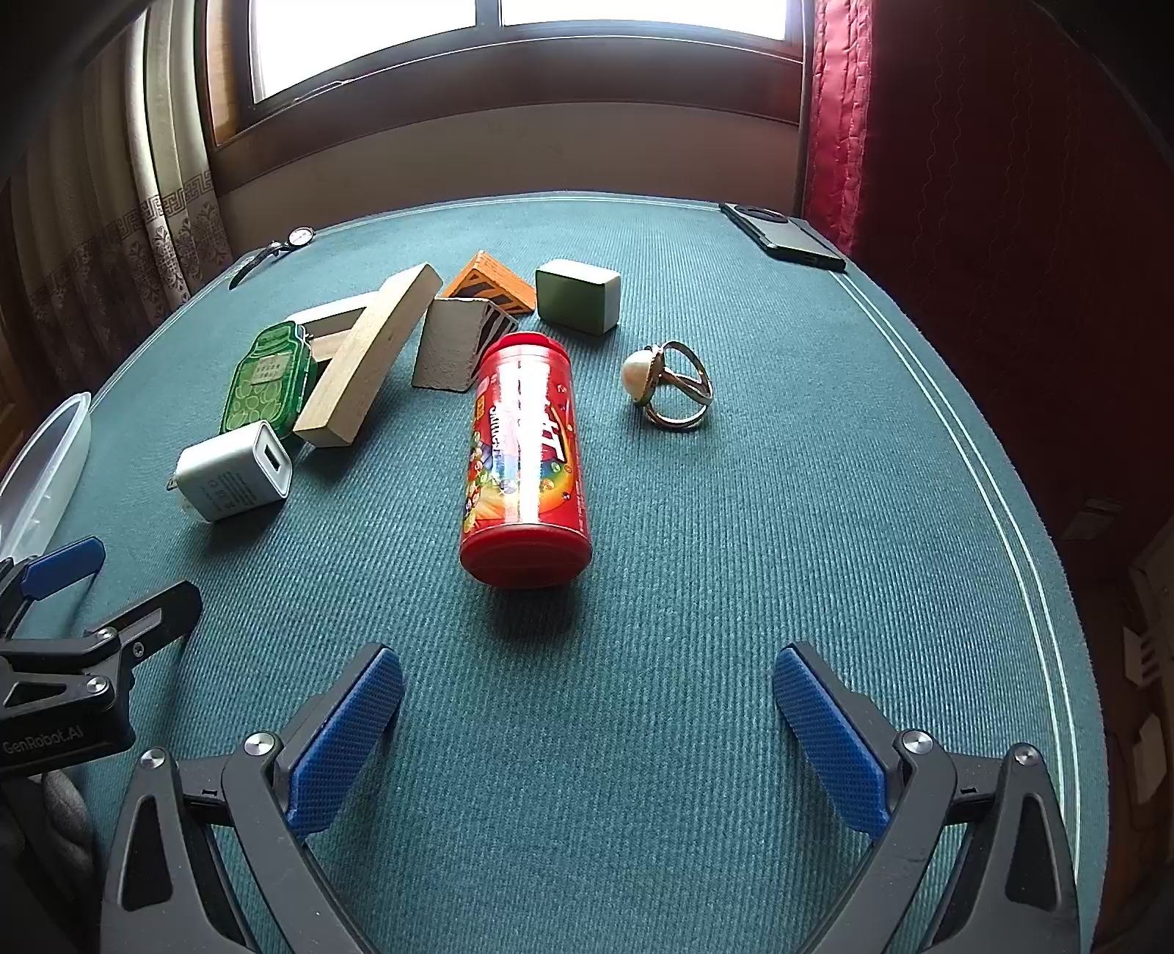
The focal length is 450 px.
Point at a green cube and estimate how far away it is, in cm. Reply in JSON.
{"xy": [577, 296], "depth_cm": 19.9}
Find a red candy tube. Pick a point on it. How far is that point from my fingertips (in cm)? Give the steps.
Where the fingertips would meet: pixel (593, 640), depth ~ 12.9 cm
Red candy tube: pixel (523, 531), depth ~ 10.8 cm
Forward = object depth - fingertip depth = 10.8 - 12.9 = -2.1 cm
Right of the fingertips ~ -1.7 cm
Down from the fingertips ~ -3.3 cm
Straight-line distance = sqrt(forward**2 + right**2 + down**2) = sqrt((-2.1)**2 + (-1.7)**2 + (-3.3)**2) = 4.3 cm
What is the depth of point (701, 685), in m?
0.111
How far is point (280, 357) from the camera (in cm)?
16.1
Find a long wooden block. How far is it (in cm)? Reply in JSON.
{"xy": [336, 409], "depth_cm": 14.6}
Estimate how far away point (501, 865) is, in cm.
8.2
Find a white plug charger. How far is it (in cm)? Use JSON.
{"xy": [238, 472], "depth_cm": 12.9}
